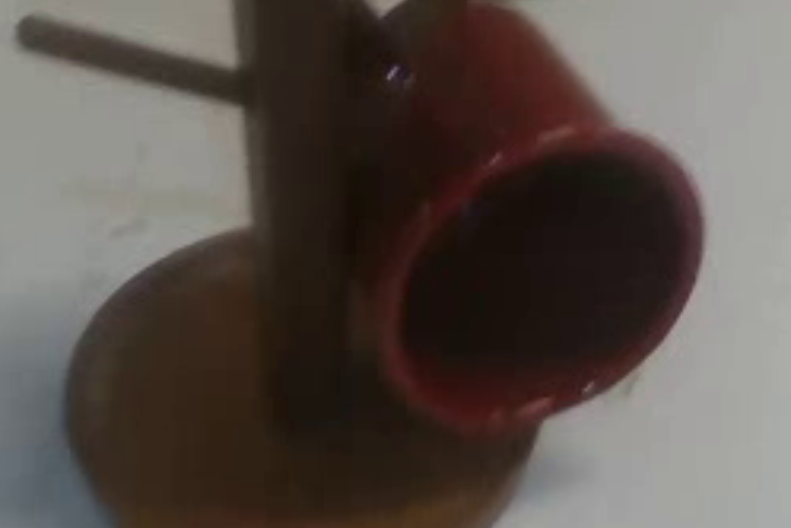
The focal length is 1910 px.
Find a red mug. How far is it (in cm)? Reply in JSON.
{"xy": [532, 236], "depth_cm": 58.2}
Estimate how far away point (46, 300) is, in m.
0.64
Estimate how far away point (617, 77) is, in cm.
72.2
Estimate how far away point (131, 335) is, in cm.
60.2
